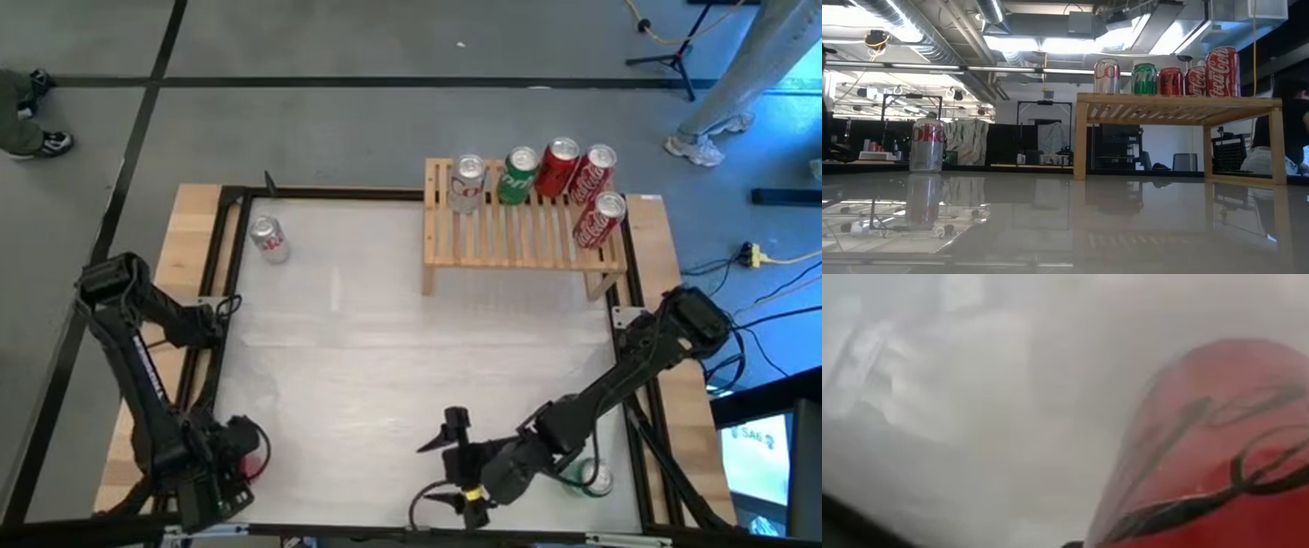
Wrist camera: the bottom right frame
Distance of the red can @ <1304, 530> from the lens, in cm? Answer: The red can @ <1304, 530> sits about 6.2 centimeters away.
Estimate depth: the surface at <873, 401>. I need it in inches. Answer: Roughly 7.7 inches from the viewpoint.
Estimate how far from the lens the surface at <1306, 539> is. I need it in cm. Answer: The surface at <1306, 539> sits about 6.1 centimeters away.
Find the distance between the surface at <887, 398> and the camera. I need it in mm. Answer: The camera is 194 millimeters from the surface at <887, 398>.
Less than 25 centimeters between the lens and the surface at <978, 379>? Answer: yes
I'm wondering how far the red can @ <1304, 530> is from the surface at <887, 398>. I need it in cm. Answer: 15.3 centimeters
